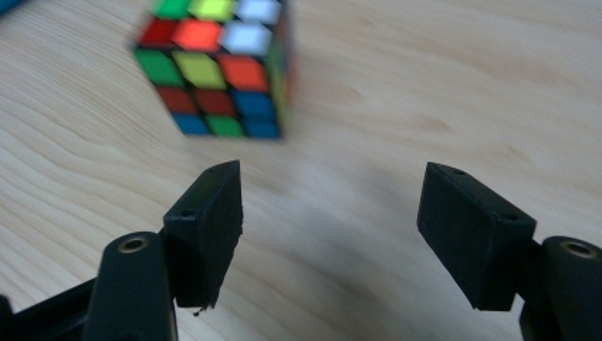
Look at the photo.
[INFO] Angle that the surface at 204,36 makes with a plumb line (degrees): 89
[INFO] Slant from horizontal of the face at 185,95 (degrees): 89
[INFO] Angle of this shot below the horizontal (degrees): 60
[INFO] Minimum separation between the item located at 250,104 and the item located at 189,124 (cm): 2
